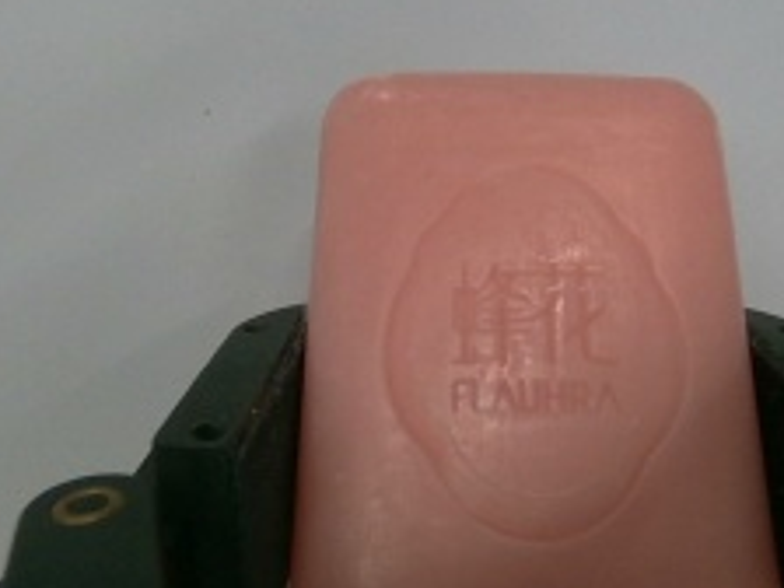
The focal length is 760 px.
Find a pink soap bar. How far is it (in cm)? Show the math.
Pixel: (533, 575)
Opposite edges: (305, 391), (749, 398)
Size in the image = √((749 − 305)² + (398 − 391)²) = 444 px
Real size ≈ 4.8 cm
Distance = focal length × real size ÷ size in the image = 760 × 4.8 ÷ 444 = 8.2 cm
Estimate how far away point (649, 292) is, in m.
0.083
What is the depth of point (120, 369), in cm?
11.2
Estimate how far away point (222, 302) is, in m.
0.116
